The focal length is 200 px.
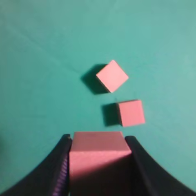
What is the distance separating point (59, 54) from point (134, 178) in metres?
0.23

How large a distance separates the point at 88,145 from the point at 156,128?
21.4 cm

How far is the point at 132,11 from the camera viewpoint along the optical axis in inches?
11.36

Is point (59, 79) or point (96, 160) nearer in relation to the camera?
point (96, 160)

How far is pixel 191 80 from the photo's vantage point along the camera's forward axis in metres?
0.29

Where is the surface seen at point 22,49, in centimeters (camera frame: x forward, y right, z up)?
(27.4, -10.3, 6.7)

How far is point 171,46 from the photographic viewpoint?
0.29m

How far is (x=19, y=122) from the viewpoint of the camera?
275 millimetres

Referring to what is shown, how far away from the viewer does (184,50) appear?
0.29m

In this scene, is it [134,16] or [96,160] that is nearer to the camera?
[96,160]

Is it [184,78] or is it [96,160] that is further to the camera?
[184,78]

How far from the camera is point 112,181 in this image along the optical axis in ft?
0.32

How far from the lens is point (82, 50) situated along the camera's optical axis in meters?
0.28

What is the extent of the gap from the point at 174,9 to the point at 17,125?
0.28 metres

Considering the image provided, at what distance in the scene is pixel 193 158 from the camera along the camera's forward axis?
298mm

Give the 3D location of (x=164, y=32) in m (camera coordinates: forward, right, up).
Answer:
(0.292, 0.098, 0.096)

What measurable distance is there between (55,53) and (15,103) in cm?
8.8

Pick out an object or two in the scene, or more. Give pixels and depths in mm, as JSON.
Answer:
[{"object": "held cube", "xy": [99, 157], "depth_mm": 95}]
